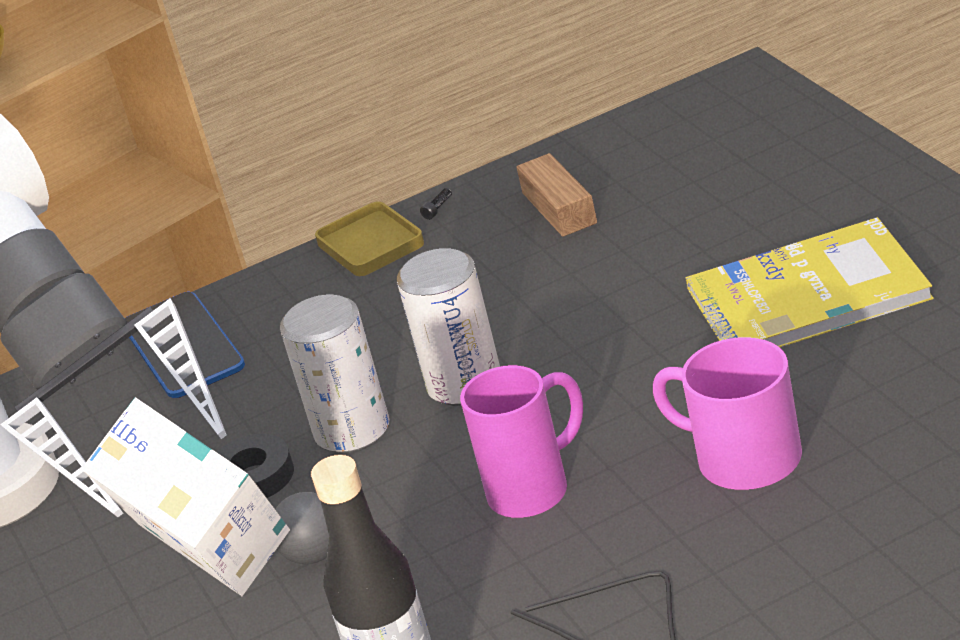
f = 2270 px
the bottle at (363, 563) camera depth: 1.52 m
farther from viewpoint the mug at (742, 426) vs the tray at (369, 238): The tray
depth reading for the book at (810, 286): 1.94 m
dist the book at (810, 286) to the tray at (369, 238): 0.46 m
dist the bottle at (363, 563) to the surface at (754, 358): 0.41 m
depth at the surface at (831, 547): 1.68 m
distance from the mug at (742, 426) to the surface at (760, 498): 0.06 m
